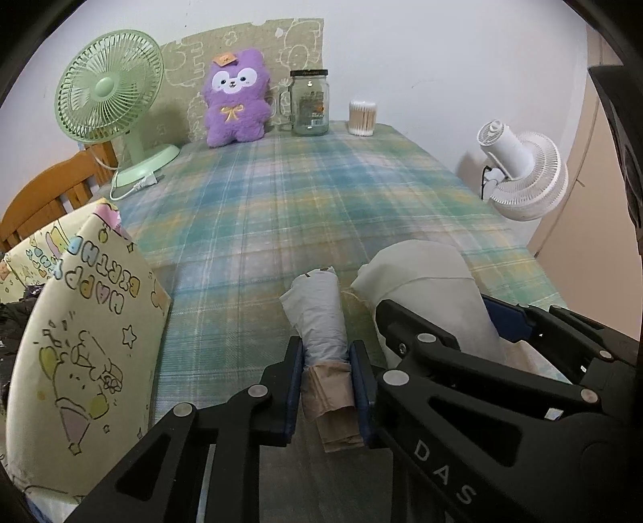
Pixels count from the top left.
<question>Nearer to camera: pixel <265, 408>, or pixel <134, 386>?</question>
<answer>pixel <265, 408></answer>
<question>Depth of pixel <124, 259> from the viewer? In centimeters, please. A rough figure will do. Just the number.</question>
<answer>11</answer>
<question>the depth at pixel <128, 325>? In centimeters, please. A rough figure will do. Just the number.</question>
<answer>11</answer>
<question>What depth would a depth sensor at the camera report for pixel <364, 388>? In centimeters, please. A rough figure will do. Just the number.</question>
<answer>8</answer>
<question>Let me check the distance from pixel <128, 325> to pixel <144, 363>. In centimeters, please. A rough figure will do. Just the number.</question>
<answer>3</answer>
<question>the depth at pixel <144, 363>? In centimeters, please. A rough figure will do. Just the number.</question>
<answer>12</answer>
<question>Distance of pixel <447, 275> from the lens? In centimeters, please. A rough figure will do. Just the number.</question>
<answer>12</answer>
